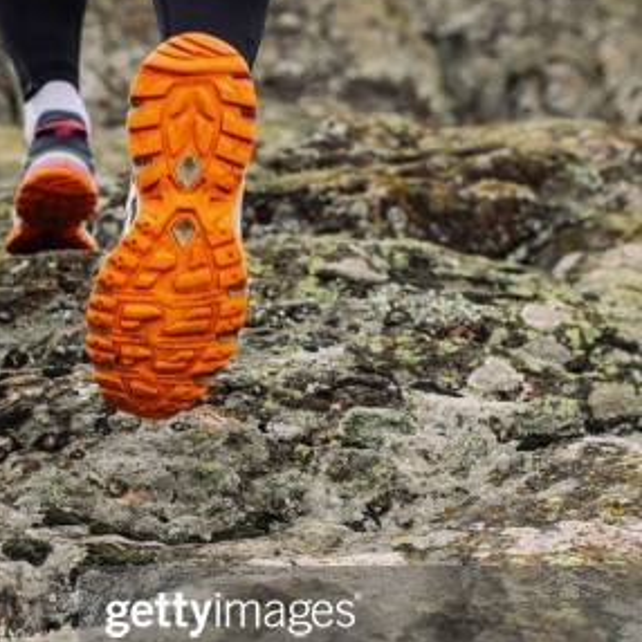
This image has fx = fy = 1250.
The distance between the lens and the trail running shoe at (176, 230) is 88 cm.
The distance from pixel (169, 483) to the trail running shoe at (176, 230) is 25 cm.
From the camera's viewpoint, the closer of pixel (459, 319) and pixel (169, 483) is pixel (169, 483).
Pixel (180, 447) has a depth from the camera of 109 cm.
